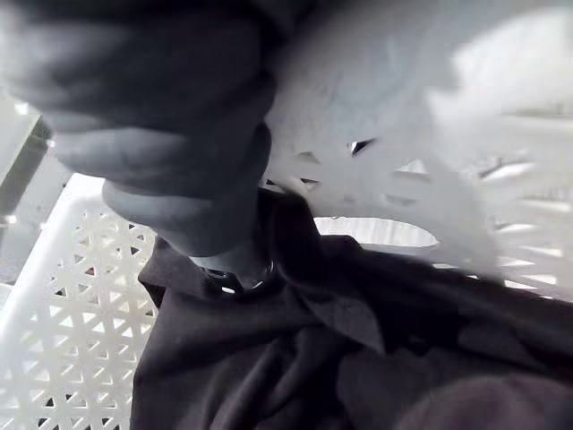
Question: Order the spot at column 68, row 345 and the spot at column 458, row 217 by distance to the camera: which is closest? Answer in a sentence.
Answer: The spot at column 68, row 345 and the spot at column 458, row 217 differ in depth, and the closer of them is the spot at column 458, row 217.

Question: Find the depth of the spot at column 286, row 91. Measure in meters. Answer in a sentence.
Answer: In camera coordinates, the spot at column 286, row 91 has a depth of 0.055 m.

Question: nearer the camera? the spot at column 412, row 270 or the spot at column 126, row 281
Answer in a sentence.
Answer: Of the two, the spot at column 412, row 270 and the spot at column 126, row 281, the one nearest the camera is the spot at column 412, row 270.

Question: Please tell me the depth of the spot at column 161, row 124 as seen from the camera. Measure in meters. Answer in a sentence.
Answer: The distance between the lens and the spot at column 161, row 124 is 0.046 m.

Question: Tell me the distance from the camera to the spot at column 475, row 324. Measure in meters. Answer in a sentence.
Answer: The camera is separated from the spot at column 475, row 324 by 0.076 m.

